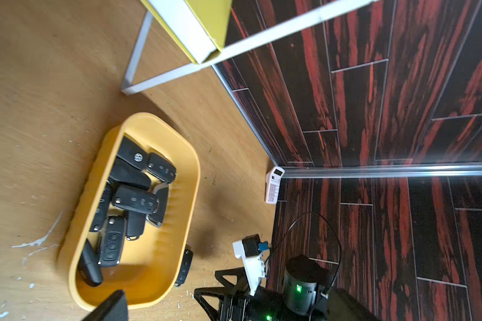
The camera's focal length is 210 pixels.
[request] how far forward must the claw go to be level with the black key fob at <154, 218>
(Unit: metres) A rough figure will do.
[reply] 0.24
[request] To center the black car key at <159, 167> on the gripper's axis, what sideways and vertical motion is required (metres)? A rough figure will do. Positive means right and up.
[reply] (-0.12, -0.06)
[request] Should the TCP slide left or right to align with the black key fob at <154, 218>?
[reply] left
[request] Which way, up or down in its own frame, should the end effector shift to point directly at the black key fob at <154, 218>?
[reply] down
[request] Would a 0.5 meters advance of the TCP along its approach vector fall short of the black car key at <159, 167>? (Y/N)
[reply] N.
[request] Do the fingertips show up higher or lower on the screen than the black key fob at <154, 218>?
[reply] Lower.
